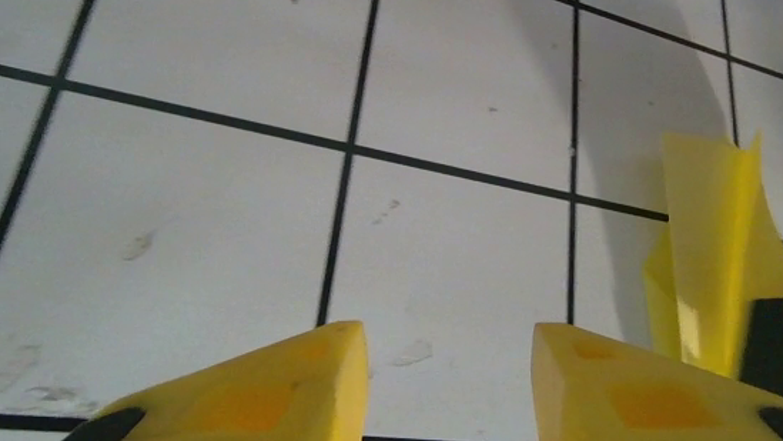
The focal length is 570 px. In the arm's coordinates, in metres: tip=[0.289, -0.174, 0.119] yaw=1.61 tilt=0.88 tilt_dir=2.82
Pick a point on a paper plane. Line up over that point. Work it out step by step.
Paper plane: pixel (713, 241)
Going straight down, the gripper lands at: (315, 349)
Error right in the picture ≈ 0.177 m
Error up in the picture ≈ 0.047 m
Picture right, in the arm's axes = (cos(yaw), sin(yaw)) = (cos(1.61), sin(1.61)) = (-0.039, 0.999)
Picture up, in the arm's axes = (-sin(yaw), cos(yaw)) = (-0.999, -0.039)
Move = error right × picture right + error up × picture up = 0.177 × (-0.039, 0.999) + 0.047 × (-0.999, -0.039) = (-0.054, 0.175) m
Goal = tip + move = (0.289, -0.174) + (-0.054, 0.175) = (0.235, 0.001) m
Distance to move = √((-0.054)² + 0.175²) = 0.183 m
Lined up before moving (within 0.02 m)? 0.183 ≥ 0.02, so no
